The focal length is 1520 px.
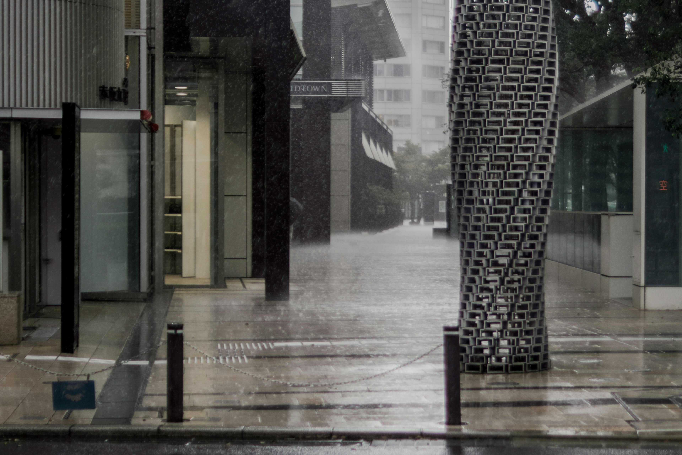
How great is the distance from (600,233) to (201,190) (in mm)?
7948

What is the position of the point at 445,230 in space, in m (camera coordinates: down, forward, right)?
(0.15, 78.87, 5.40)

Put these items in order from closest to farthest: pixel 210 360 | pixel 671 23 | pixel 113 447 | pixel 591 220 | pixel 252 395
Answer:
pixel 113 447
pixel 252 395
pixel 210 360
pixel 591 220
pixel 671 23

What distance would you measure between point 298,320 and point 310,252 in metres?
30.4

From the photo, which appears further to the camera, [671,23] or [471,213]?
[671,23]

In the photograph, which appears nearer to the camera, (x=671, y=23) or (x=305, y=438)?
(x=305, y=438)

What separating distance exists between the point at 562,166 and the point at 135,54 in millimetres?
15056

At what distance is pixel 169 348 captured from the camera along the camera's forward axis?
11.8 metres

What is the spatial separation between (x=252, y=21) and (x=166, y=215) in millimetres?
6134

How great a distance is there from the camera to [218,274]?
1166 inches

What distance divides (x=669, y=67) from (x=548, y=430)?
11.7 metres

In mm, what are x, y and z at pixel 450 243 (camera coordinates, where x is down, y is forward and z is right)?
(702, 65875, 4731)

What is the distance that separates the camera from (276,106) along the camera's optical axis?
26.7 m

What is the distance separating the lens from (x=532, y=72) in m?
15.4

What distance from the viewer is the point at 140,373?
15156mm

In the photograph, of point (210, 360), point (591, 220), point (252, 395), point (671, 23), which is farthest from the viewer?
point (671, 23)

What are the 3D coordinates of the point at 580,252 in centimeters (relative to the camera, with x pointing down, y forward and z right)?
(50, 3111, 489)

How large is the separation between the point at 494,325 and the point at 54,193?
9.85m

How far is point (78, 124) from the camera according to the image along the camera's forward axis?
17.9 meters

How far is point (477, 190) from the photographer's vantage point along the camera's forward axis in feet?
50.6

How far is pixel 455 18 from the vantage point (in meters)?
15.9

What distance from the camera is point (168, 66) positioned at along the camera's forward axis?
30469 millimetres
